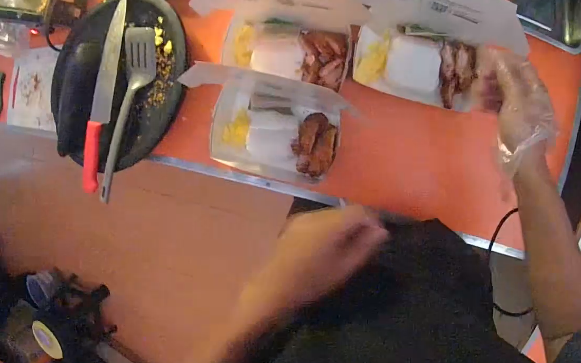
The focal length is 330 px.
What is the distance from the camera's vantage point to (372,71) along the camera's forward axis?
0.470 meters

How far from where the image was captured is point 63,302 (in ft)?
5.552

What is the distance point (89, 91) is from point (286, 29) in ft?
1.209

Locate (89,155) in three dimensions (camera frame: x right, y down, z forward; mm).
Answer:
(-371, -60, 516)

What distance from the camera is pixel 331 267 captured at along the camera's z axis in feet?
0.949

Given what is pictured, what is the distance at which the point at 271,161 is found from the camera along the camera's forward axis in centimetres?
50.4

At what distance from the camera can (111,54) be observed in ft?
1.596

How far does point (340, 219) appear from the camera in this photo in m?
0.299

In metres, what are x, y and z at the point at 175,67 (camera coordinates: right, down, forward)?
(-0.191, -0.195, 0.497)

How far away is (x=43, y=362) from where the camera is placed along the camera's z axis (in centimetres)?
143.0

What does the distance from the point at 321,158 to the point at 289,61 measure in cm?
15.6

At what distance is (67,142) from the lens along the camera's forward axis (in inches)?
20.22

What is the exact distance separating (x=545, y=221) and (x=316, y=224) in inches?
9.78

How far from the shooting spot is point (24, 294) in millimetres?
1821

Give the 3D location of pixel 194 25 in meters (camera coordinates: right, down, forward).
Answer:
(-0.172, -0.282, 0.515)

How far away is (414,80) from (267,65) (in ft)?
0.736

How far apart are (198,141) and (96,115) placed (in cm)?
20.8
